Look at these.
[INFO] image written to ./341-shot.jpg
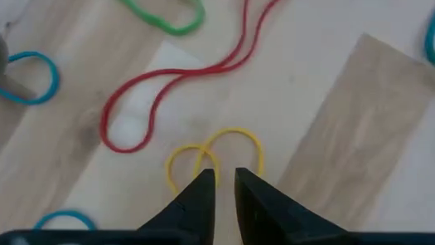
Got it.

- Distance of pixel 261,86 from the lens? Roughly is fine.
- 6 in
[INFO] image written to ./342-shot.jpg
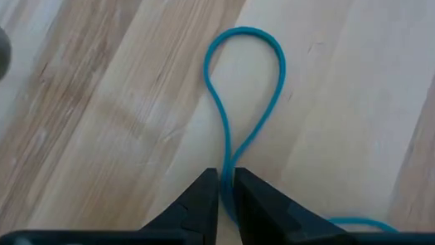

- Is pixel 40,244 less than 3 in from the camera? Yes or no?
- Yes
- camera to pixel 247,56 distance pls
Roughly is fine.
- 5 in
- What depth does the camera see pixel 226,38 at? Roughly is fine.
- 5 in
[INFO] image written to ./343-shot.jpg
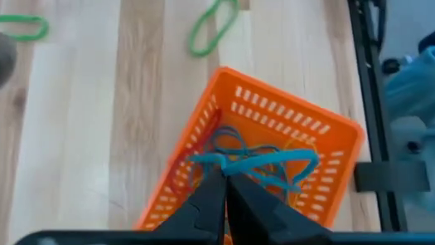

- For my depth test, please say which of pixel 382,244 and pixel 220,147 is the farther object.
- Pixel 220,147
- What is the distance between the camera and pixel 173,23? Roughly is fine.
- 11 in
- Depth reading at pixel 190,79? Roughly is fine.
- 10 in
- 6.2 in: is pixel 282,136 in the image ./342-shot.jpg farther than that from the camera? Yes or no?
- No
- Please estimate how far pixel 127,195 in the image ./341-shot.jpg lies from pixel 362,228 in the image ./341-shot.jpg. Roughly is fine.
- 5 in
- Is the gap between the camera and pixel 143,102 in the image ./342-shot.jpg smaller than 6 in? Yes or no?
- Yes
